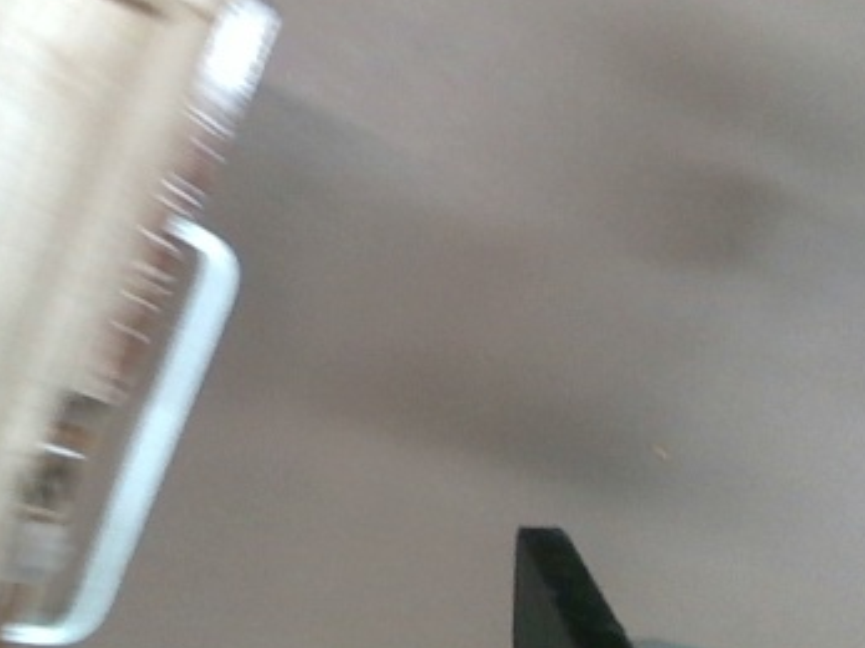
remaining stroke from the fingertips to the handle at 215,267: 34.2 cm.
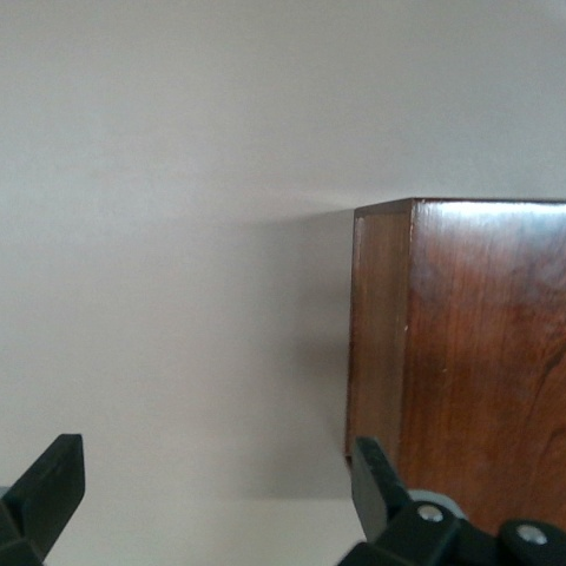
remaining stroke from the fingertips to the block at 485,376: 24.2 cm.
